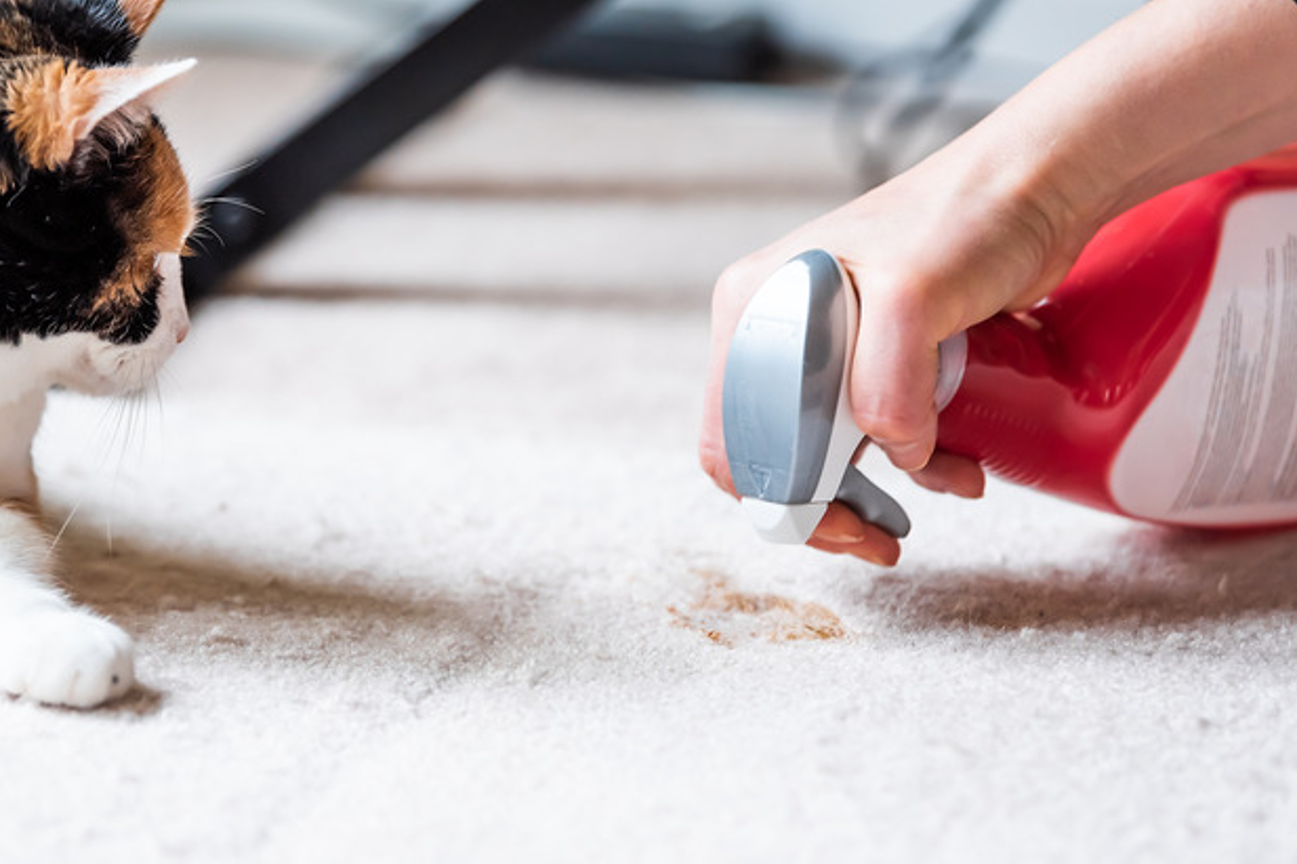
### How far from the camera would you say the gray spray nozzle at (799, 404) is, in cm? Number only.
66.4

